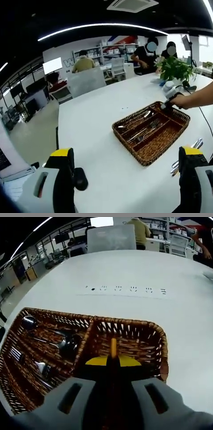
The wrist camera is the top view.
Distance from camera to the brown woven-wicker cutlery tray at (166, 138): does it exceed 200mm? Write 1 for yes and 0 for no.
1
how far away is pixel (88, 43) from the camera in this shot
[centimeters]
Roughly 433.9cm.
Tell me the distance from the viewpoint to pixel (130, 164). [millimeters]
About 297mm from the camera.
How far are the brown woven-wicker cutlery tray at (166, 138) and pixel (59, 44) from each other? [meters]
It's about 5.718m.
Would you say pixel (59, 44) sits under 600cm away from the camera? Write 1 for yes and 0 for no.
1
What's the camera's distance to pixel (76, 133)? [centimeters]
52.6cm, roughly.
